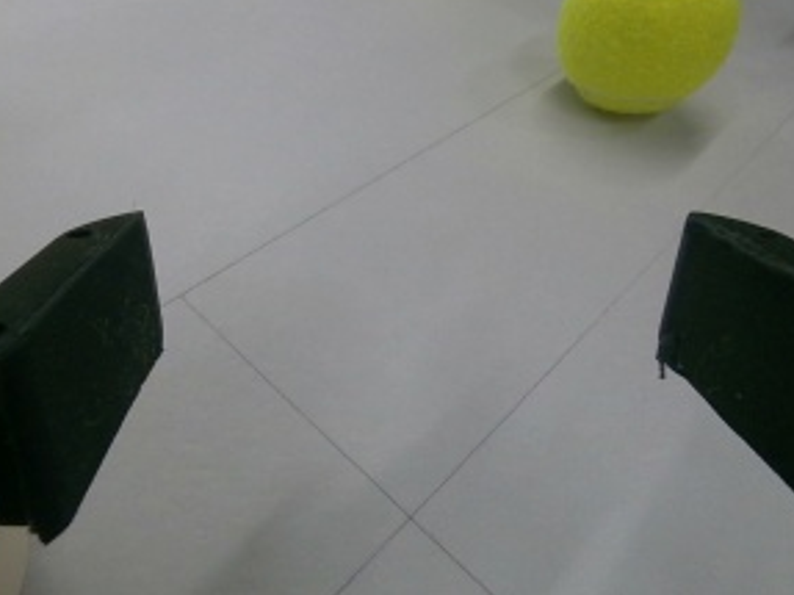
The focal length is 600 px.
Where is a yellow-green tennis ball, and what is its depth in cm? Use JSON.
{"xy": [648, 12], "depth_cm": 21.4}
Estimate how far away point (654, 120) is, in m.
0.258
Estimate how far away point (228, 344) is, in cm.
16.5
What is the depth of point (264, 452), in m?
0.144
